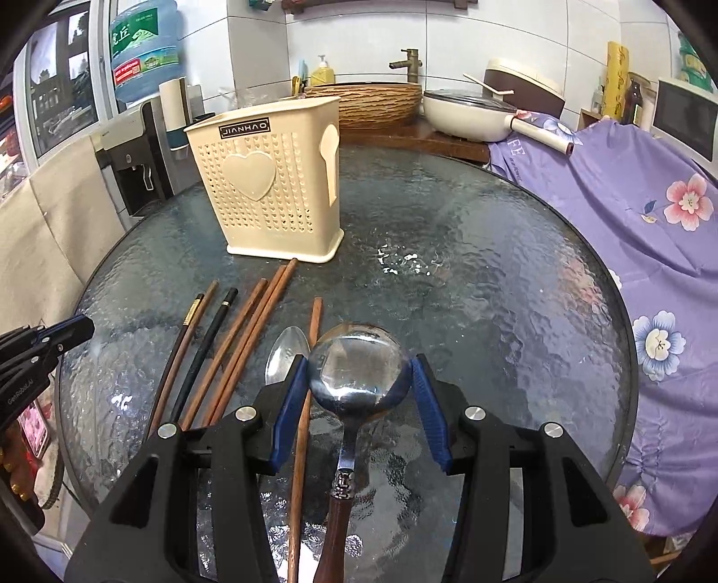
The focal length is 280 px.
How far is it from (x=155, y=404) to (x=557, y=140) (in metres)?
0.850

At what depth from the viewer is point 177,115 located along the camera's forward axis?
0.564 metres

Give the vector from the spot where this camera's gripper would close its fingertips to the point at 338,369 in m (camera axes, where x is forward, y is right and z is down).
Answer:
(-0.020, -0.009, -0.004)

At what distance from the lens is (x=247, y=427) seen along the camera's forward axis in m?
0.068

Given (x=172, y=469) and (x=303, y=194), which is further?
(x=303, y=194)

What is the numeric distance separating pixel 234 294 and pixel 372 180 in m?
0.300

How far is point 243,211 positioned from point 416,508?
0.290 meters

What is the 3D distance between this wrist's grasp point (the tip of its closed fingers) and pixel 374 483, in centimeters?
8.0

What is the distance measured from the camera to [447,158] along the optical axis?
0.530 metres

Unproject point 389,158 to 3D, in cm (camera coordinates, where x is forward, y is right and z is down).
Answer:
(52.0, 6.4, -26.7)

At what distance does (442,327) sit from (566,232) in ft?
0.943

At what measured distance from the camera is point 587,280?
249 millimetres

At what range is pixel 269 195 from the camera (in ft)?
0.774

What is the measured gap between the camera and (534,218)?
13.66 inches

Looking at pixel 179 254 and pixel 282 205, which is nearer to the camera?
pixel 282 205

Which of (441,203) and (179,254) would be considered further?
(441,203)

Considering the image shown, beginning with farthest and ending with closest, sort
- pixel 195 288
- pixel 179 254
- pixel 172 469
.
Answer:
pixel 179 254 → pixel 195 288 → pixel 172 469

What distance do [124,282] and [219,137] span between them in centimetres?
24.7

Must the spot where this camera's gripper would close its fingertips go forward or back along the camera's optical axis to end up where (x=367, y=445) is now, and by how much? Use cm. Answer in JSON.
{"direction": "forward", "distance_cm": 2.4}

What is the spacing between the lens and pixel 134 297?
255mm

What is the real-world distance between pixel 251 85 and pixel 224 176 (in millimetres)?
851

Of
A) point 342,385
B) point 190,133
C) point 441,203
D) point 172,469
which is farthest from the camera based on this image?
point 441,203

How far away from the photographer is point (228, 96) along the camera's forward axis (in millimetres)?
690

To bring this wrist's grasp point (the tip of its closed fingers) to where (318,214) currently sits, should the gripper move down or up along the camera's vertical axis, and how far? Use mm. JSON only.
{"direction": "up", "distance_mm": 105}

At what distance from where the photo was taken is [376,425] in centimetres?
16.3

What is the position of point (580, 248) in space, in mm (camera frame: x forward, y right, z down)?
(295, 315, -58)

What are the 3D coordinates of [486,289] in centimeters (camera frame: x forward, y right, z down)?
(24.5, 12.3, 0.1)
